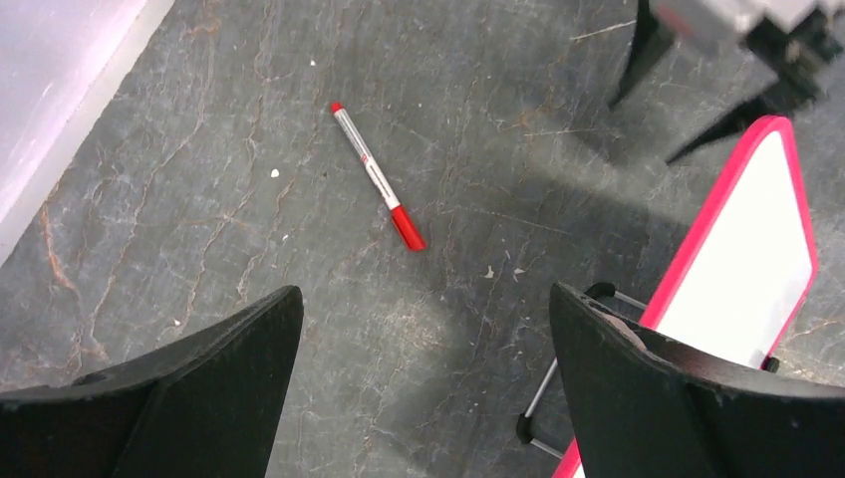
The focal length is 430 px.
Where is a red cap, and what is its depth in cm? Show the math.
Position in the image: (409, 233)
Endpoints: (394, 208), (419, 250)
Apparent span = sqrt((419 - 394)^2 + (250 - 208)^2) = 49 px
Actual span: about 4.1 cm
Depth = focal length * actual span / apparent span = 430 * 4.1 / 49 = 36.0 cm
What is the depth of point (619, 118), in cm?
36.6
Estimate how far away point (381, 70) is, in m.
0.36
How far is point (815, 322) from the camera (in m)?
0.38
